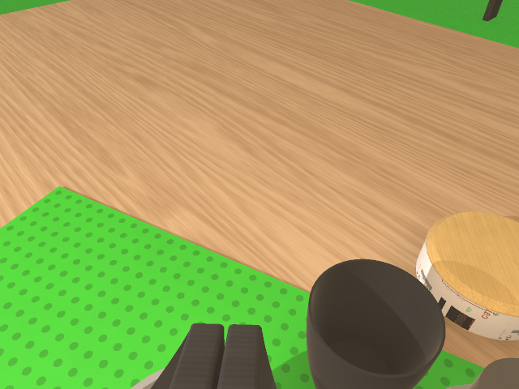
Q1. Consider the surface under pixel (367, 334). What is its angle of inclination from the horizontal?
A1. ~78 degrees

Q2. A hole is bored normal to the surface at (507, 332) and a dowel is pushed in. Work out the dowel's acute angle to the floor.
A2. ~0 degrees

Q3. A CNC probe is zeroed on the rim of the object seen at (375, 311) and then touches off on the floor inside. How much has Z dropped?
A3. ~65 mm

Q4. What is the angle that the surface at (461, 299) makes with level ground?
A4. ~89 degrees

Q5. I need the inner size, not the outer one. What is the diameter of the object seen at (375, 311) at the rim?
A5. ~58 mm

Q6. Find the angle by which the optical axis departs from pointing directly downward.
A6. ~49 degrees

